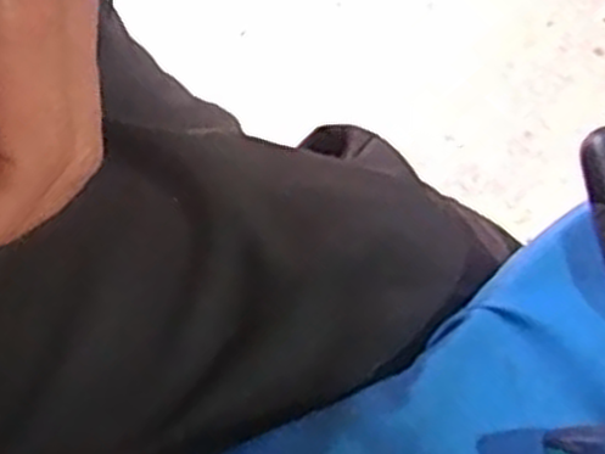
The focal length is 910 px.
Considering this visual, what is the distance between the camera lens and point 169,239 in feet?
1.008

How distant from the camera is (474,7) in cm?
105.9

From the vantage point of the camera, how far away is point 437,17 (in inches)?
41.38

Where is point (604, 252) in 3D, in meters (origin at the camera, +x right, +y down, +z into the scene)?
(0.091, 0.008, 0.310)

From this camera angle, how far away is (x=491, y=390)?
0.296m

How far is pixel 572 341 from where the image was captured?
0.991 feet

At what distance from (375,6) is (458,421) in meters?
0.820

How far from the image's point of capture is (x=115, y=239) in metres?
0.308

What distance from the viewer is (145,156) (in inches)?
12.84

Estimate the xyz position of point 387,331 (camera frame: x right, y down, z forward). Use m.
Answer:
(0.025, 0.033, 0.303)

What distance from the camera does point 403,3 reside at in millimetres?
1053

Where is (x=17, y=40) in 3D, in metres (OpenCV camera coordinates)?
(-0.071, -0.046, 0.217)

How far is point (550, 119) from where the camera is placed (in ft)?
3.419
